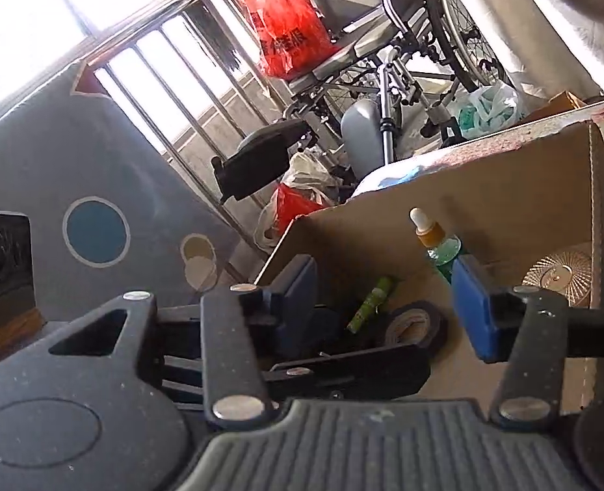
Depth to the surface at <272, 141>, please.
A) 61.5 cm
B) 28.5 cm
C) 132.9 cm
C) 132.9 cm

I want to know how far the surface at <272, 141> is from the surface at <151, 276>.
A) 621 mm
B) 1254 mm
A) 621 mm

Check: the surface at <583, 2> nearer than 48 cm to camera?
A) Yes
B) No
B) No

